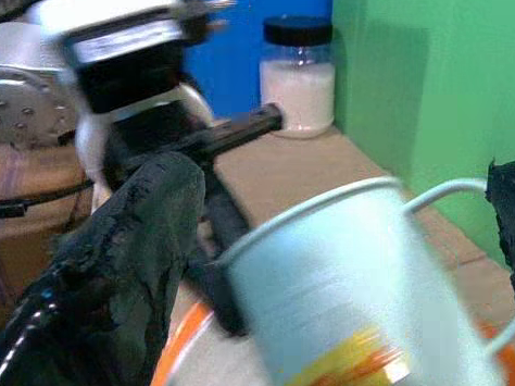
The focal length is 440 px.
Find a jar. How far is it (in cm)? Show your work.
Position in the image: (298, 70)
Endpoints: (261, 77), (334, 77)
Span in the image = 334 − 261 = 73 px
Actual span ≈ 10.4 cm
Depth = focal length × actual span ÷ span in the image = 440 × 10.4 ÷ 73 = 62.7 cm
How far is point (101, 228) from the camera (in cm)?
6.6
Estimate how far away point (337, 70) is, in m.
0.631
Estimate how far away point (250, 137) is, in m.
0.205
